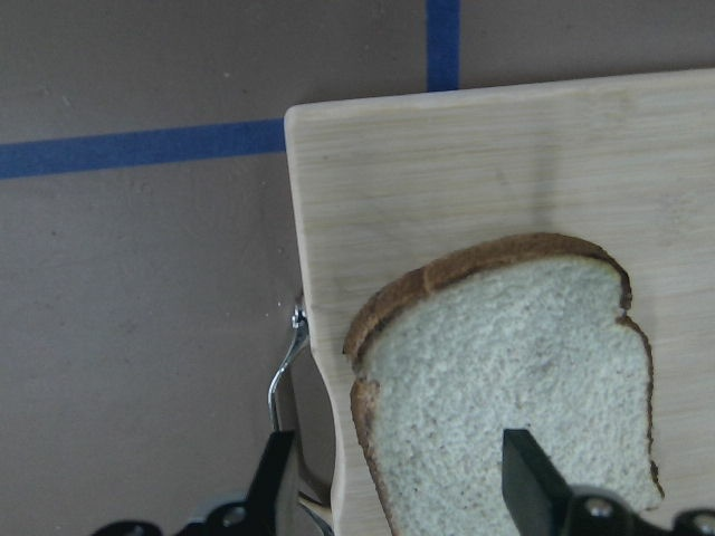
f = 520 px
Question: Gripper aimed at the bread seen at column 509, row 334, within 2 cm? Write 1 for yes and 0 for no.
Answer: 0

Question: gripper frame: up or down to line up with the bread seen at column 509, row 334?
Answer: up

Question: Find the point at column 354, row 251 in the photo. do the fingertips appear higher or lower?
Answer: lower

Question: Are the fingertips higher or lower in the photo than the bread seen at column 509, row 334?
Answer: lower

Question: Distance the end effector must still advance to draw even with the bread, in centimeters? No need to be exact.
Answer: 1 cm

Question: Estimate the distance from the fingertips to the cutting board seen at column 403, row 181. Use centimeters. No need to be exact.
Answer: 8 cm

